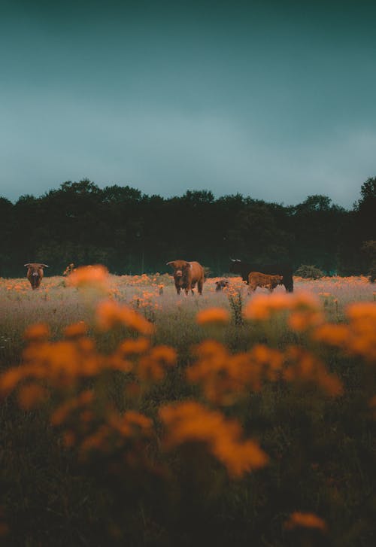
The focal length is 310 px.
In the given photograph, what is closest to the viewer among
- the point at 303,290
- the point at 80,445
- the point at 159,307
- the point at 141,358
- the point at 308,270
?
the point at 80,445

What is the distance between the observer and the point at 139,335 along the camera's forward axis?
524 centimetres

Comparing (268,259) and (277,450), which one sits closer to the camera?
(277,450)

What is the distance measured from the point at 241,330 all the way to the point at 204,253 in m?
49.8

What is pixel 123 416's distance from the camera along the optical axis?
266 centimetres

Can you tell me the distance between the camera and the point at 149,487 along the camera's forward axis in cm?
185

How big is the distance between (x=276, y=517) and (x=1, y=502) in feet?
5.35

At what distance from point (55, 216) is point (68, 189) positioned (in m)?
5.80

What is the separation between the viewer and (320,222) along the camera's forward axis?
6469 cm

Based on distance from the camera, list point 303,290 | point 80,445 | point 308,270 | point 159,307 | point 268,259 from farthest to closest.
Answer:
point 268,259, point 308,270, point 303,290, point 159,307, point 80,445

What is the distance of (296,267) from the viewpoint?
57938 millimetres

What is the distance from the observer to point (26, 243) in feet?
165

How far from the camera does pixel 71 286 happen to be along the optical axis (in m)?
18.5

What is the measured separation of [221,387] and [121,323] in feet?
3.26

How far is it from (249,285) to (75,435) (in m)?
10.0

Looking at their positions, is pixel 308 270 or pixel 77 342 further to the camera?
pixel 308 270

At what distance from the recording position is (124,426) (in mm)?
2164

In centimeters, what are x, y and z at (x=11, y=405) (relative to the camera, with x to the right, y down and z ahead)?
(-171, 128, 301)

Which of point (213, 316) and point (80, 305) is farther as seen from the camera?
point (80, 305)

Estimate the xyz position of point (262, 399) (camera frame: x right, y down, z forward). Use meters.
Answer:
(0.71, 1.21, 2.96)

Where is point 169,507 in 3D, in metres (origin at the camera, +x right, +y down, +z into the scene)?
(-0.10, 1.29, 1.71)

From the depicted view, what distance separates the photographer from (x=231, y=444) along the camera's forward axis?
1560mm

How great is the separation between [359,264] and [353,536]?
1478 inches
